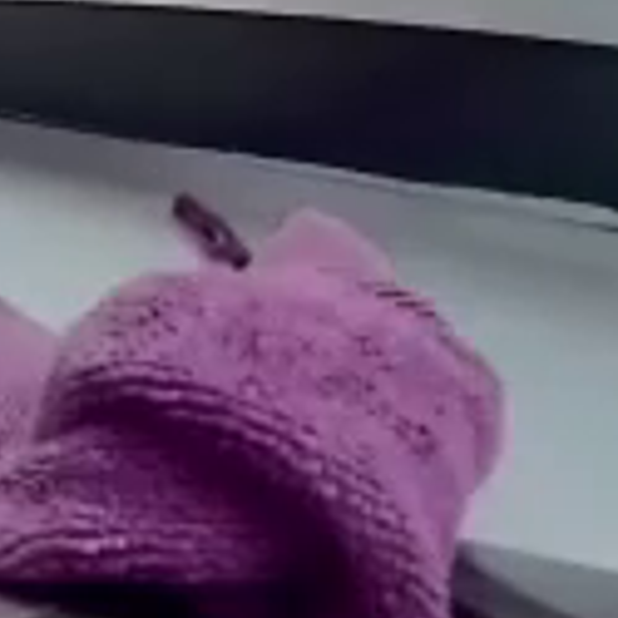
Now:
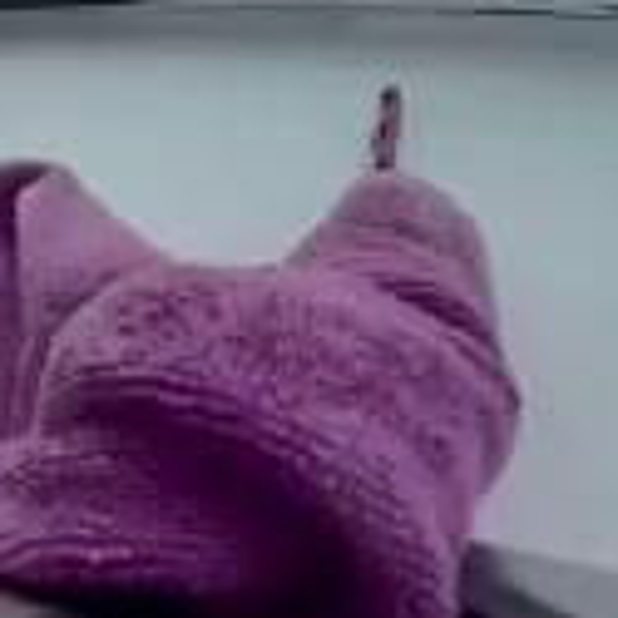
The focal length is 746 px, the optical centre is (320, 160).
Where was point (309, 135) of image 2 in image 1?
hidden
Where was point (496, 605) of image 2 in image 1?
on the gripper
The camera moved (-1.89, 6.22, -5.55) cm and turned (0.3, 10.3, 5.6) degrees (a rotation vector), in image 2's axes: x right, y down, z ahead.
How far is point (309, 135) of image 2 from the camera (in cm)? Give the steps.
Same point in image 1: hidden, so can't triangulate
Depth by eye ~ 20.6 cm
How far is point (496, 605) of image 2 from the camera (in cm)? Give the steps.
Same point in image 1: it moves with the camera, so can't triangulate
Depth by eye ~ 7.9 cm
